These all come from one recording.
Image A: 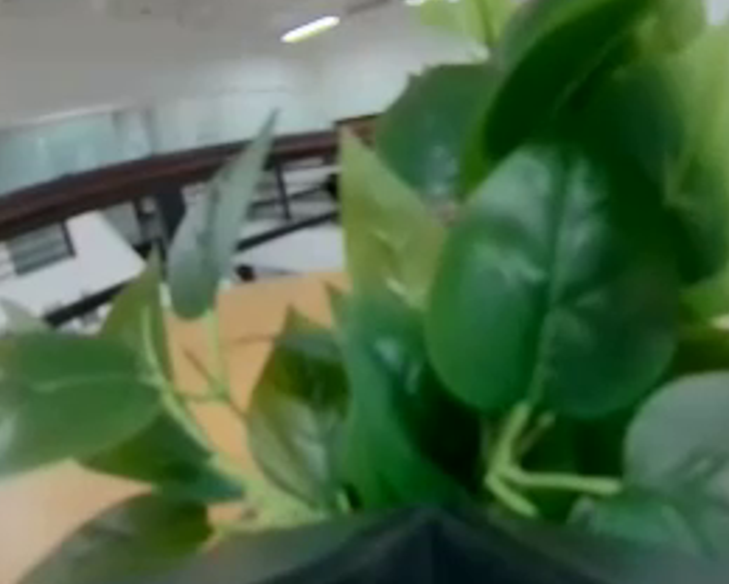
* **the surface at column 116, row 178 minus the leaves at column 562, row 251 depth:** 68.0 cm
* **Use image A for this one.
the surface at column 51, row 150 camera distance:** 448.5 cm
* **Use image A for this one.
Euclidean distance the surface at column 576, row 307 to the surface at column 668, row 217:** 3.1 cm
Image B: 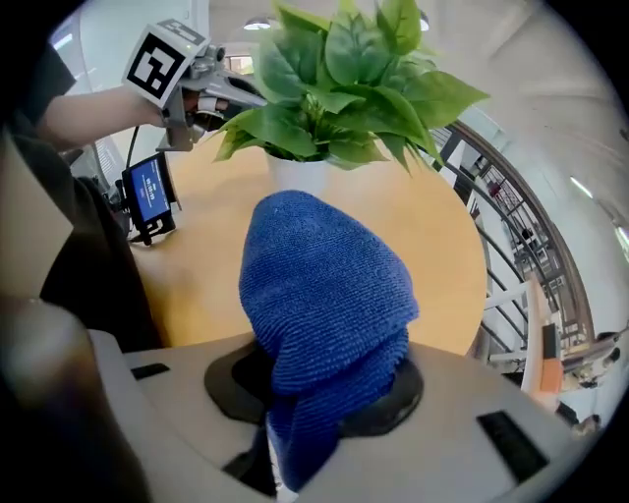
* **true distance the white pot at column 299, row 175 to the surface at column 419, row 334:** 29.7 cm
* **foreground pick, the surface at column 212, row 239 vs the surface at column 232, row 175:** the surface at column 212, row 239
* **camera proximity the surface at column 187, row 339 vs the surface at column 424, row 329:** the surface at column 187, row 339
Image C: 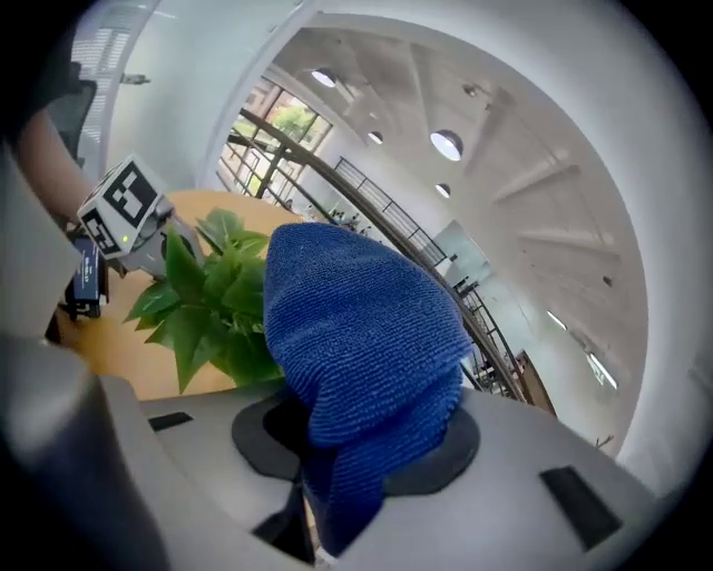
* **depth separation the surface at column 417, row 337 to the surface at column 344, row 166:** 516.3 cm
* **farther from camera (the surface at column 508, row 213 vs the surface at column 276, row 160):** the surface at column 508, row 213
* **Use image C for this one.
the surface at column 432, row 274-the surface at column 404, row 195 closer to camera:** the surface at column 432, row 274
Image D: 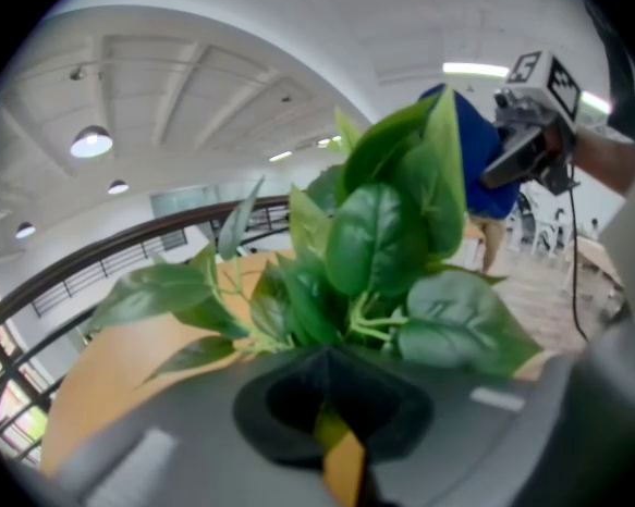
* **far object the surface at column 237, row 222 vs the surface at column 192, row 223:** the surface at column 192, row 223
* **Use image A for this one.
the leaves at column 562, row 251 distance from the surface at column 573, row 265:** 0.4 cm
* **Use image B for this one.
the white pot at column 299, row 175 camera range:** 19.2 cm
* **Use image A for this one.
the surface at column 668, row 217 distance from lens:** 8.2 cm
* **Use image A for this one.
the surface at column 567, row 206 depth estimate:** 8.9 cm
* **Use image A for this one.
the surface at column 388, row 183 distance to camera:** 11.4 cm
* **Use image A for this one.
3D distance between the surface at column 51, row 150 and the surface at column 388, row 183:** 602.8 cm
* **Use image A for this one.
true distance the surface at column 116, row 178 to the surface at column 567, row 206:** 88.9 cm
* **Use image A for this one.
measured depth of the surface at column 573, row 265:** 9.0 cm
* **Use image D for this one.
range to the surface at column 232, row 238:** 10.3 cm
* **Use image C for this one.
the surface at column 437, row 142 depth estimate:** 178.9 cm
